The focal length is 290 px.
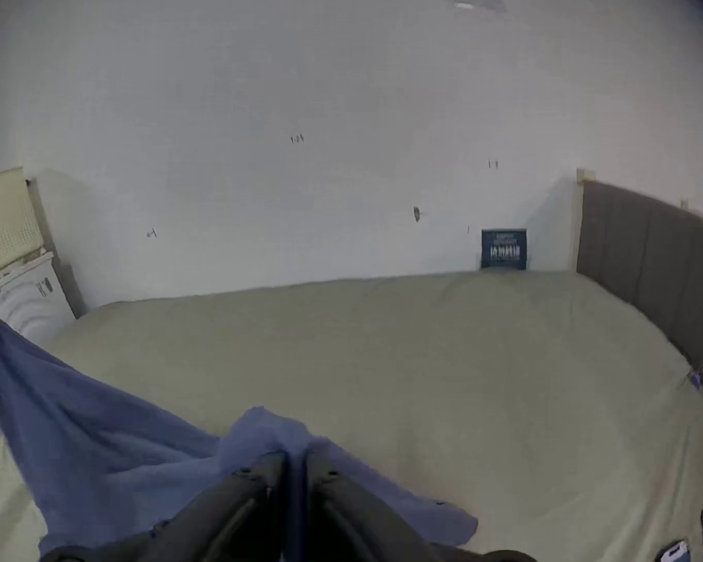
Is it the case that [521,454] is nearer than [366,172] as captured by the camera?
Yes

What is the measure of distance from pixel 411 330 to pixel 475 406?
0.242m

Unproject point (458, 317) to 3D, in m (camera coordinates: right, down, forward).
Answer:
(0.244, 0.076, 0.643)

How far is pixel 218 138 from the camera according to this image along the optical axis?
843 millimetres

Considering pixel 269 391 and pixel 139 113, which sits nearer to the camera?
pixel 269 391

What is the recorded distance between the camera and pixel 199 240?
974mm

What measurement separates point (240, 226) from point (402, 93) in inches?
27.05

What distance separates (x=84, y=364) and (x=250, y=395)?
1.953 ft

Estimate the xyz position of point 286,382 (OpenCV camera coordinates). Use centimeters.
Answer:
(-11.2, 17.8, 48.6)

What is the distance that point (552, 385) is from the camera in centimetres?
40.3

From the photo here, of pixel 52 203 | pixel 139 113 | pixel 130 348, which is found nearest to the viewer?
pixel 130 348

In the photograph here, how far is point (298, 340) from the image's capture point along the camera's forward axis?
0.618 metres

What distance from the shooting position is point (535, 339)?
1.724 ft

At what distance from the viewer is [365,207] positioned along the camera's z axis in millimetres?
929

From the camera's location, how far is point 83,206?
2.977 ft

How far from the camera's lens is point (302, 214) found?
3.083ft

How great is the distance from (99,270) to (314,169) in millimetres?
1085

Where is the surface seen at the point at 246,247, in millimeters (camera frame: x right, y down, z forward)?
(-362, -123, 984)

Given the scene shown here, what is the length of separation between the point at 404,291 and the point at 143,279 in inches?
41.19

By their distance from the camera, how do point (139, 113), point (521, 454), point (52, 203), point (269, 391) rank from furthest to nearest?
1. point (52, 203)
2. point (139, 113)
3. point (269, 391)
4. point (521, 454)

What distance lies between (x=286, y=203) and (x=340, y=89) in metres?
0.408

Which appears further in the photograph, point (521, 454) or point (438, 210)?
point (438, 210)

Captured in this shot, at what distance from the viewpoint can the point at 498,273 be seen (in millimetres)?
876
